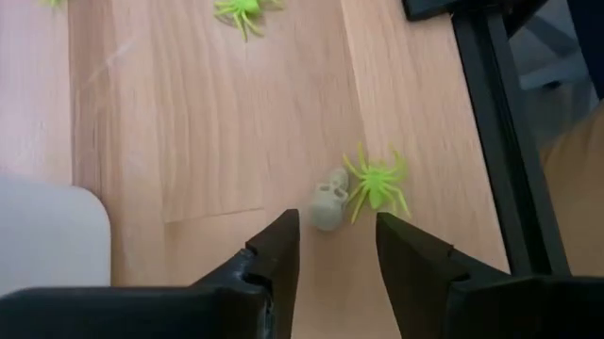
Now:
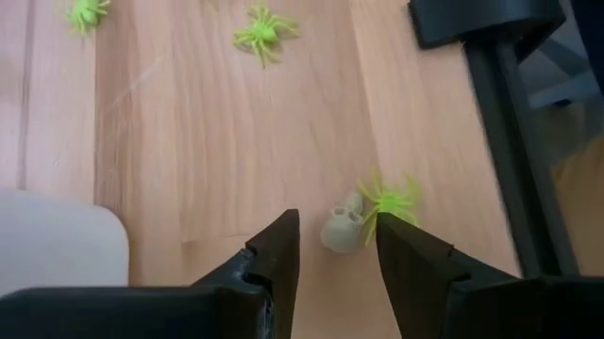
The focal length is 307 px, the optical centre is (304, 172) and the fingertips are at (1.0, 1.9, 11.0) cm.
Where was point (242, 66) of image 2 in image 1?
[223, 39]
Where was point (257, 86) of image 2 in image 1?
[239, 60]
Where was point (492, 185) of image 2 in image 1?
[478, 162]
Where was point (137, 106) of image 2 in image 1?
[115, 82]
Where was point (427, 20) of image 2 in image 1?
out of view
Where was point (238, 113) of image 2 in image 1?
[220, 89]
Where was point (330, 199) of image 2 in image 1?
[315, 175]
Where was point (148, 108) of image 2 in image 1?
[126, 84]
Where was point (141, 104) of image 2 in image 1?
[118, 79]
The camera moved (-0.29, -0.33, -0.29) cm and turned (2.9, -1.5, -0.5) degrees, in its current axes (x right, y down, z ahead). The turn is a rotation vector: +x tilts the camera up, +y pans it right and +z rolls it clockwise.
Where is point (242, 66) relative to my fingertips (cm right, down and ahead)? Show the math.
Same point in image 1: (223, 39)
Lens distortion: small
Corrected for the turn = (223, 39) rotated by (-2.9, 1.5, 0.5) degrees = (234, 57)
Shift in y = 57 - 66 = -9 px, too small to triangulate
Depth ≈ 15.1 cm
Right of the camera = (x - centre x) · depth / focal length = (242 - 304) · 15.1 / 307 = -3.0 cm
Down from the camera = (y - centre y) · depth / focal length = (66 - 172) · 15.1 / 307 = -5.2 cm
From the fingertips = (right, down, depth) - fingertips = (-3.0, -5.2, 15.1) - (1.0, 1.9, 11.0) = (-4.0, -7.1, 4.1) cm
Would closing now pinch that exact spot? no
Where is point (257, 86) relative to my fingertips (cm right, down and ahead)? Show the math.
Same point in image 1: (239, 60)
Lens distortion: small
Corrected for the turn = (239, 60) rotated by (-2.9, 1.5, 0.5) degrees = (249, 77)
Shift in y = 77 - 86 = -9 px, too small to triangulate
Depth ≈ 14.8 cm
Right of the camera = (x - centre x) · depth / focal length = (257 - 304) · 14.8 / 307 = -2.3 cm
Down from the camera = (y - centre y) · depth / focal length = (86 - 172) · 14.8 / 307 = -4.1 cm
From the fingertips = (right, down, depth) - fingertips = (-2.3, -4.1, 14.8) - (1.0, 1.9, 11.0) = (-3.3, -6.0, 3.8) cm
Would closing now pinch that exact spot? no
